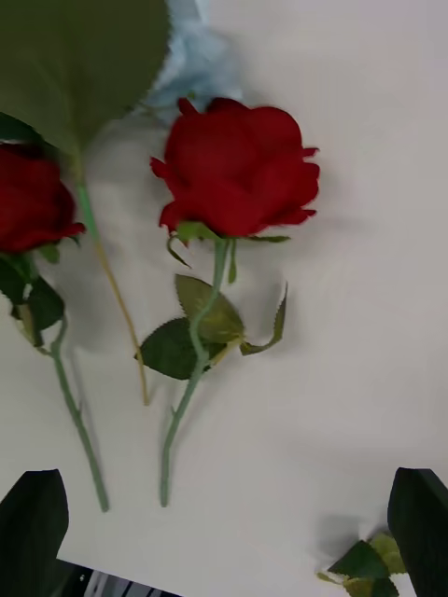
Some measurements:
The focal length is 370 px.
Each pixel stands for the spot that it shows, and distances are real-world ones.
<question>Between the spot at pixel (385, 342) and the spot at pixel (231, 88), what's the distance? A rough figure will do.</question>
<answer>Best guess: 177 millimeters.</answer>
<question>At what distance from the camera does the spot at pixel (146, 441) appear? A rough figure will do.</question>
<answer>304 millimeters, roughly.</answer>
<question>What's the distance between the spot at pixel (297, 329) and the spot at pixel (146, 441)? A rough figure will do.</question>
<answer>About 161 millimeters, straight-line.</answer>
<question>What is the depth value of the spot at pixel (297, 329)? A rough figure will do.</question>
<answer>245 millimeters or so.</answer>
